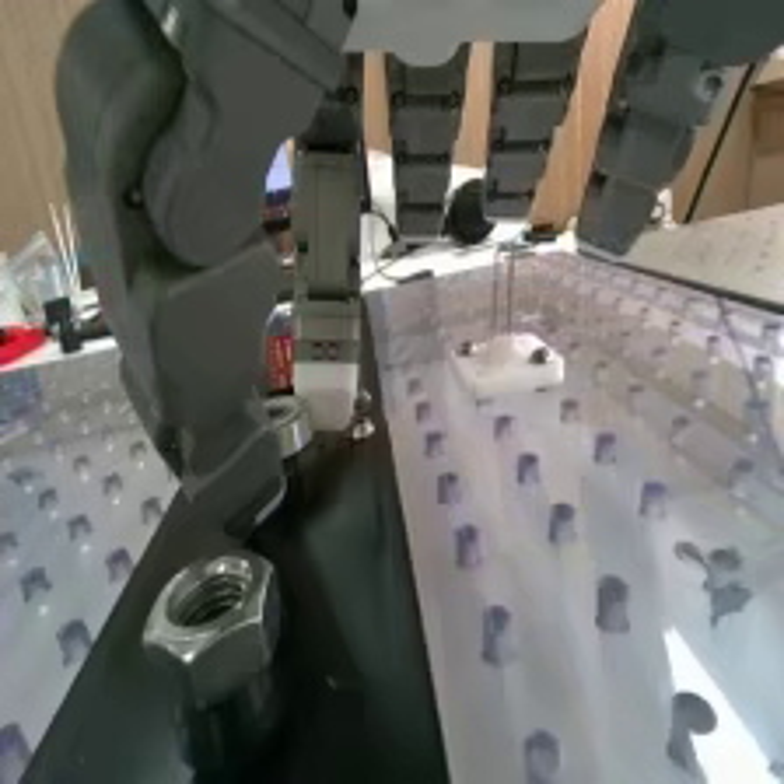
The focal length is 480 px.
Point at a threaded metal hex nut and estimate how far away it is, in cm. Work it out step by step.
Position in the image: (215, 624)
Edge pixels: (183, 574), (257, 672)
Size in the image = sqrt((257 - 183)**2 + (672 - 574)**2) = 123 px
True size ~ 1.9 cm
Depth = focal length * true size / size in the image = 480 * 1.9 / 123 = 7.4 cm
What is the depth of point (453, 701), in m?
0.085
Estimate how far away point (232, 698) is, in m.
0.073
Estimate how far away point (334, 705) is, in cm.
7.8
